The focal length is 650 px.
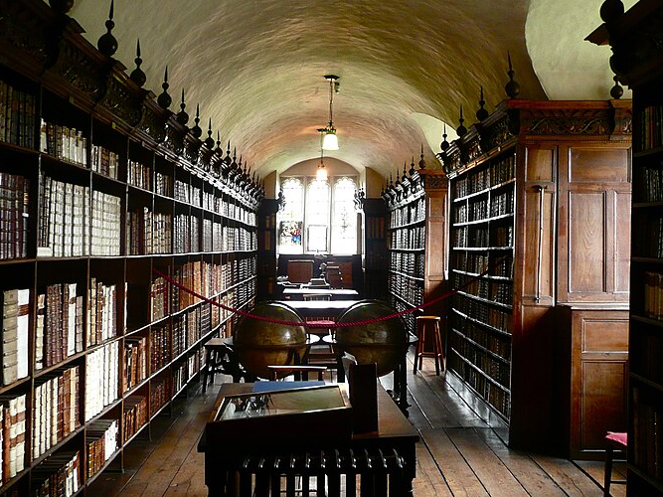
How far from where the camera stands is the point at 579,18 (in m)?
5.11

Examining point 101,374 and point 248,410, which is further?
point 101,374

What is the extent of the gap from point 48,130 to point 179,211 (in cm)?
331

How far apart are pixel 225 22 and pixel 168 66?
0.71 meters

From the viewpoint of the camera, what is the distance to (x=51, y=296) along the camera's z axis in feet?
11.3

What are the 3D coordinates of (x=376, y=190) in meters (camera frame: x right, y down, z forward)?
(1.19, -1.54, 17.19)

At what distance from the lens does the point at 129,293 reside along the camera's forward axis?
5196mm

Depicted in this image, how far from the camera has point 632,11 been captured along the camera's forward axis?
3073 mm

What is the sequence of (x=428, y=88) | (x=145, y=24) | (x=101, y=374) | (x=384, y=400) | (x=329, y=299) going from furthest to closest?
(x=329, y=299) → (x=428, y=88) → (x=145, y=24) → (x=101, y=374) → (x=384, y=400)

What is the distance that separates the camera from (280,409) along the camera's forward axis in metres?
2.58

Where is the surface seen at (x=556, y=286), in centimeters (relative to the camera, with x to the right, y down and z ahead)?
(180, 31, 520)

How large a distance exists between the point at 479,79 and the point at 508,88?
1.60 meters

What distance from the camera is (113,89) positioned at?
4251 millimetres

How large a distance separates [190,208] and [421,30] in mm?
3074

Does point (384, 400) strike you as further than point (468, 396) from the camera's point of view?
No

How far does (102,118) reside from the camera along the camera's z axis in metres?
4.15

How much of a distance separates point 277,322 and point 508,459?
2.06 metres

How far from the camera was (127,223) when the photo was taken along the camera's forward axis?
474 cm

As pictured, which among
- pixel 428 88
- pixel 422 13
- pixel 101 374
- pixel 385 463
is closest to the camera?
pixel 385 463

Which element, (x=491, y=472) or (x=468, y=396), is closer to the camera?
(x=491, y=472)

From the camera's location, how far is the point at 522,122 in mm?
5222

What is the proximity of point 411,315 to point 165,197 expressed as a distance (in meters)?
6.89

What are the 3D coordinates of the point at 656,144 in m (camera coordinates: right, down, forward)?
(1.64, -0.52, 3.24)
